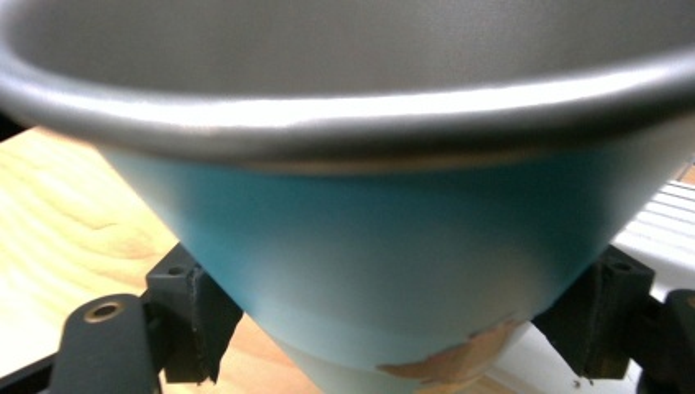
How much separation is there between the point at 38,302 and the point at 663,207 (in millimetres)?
354

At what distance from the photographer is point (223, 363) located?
6.75 inches

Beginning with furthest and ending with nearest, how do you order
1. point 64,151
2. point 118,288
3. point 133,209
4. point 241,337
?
point 64,151
point 133,209
point 118,288
point 241,337

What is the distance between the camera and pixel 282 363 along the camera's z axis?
16.9 centimetres

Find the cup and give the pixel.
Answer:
[361, 247]

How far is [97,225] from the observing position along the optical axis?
0.812 feet

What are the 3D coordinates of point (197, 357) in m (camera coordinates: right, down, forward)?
(-0.030, 0.032, 0.071)

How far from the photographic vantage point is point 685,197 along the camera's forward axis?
7.61 inches

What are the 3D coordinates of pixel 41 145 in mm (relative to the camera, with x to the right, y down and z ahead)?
(-287, -48, 333)

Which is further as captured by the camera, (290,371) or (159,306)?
(290,371)

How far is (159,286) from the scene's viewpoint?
0.068 metres

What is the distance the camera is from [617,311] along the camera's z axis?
68 mm

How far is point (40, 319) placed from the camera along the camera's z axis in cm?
19.8

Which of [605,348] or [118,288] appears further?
[118,288]

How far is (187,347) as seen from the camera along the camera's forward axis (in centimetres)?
7.1

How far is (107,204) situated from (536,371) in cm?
29.0

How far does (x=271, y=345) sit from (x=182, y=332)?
11.6 centimetres

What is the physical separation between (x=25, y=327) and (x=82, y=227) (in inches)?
2.91
